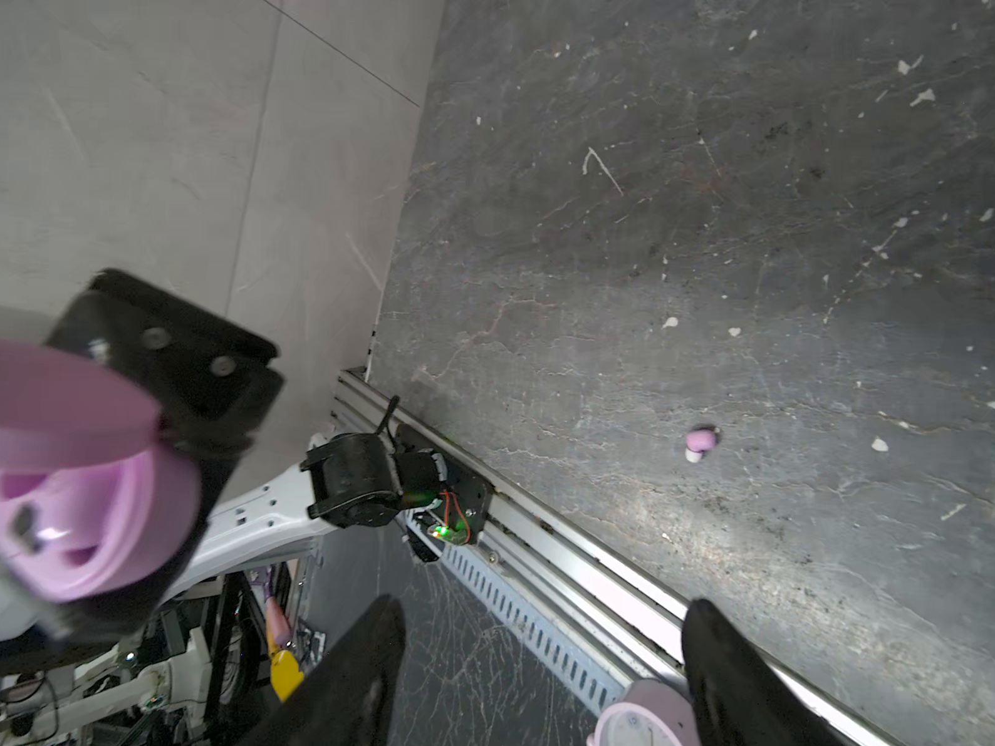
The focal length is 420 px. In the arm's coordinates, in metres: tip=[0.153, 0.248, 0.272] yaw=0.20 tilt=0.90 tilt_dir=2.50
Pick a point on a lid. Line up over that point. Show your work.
Lid: pixel (58, 411)
Spot straight below the gripper: (781, 502)
Gap right in the picture ≈ -0.066 m
Gap up in the picture ≈ 0.043 m
Picture right, in the arm's axes = (cos(yaw), sin(yaw)) = (cos(0.20), sin(0.20)) = (0.980, 0.199)
Picture up, in the arm's axes = (-sin(yaw), cos(yaw)) = (-0.199, 0.980)
Move = gap right * picture right + gap up * picture up = -0.066 * (0.980, 0.199) + 0.043 * (-0.199, 0.980) = (-0.073, 0.029) m
New position = tip + move = (0.153, 0.248) + (-0.073, 0.029) = (0.080, 0.277) m
Length of the move = sqrt((-0.073)^2 + 0.029^2) = 0.079 m
Already lined up (within 0.02 m)? 0.079 >= 0.02, so no
